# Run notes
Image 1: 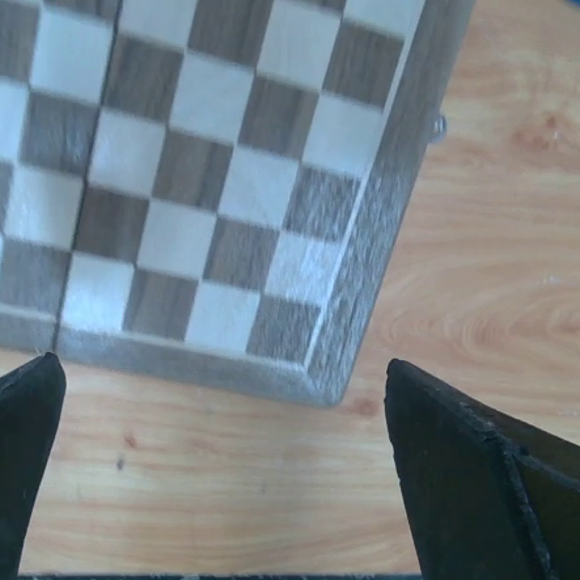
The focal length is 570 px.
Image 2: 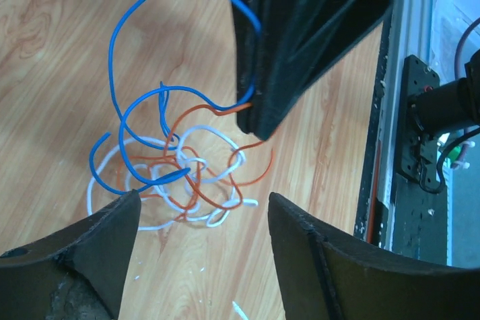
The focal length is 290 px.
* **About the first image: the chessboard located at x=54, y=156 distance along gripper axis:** 114 millimetres
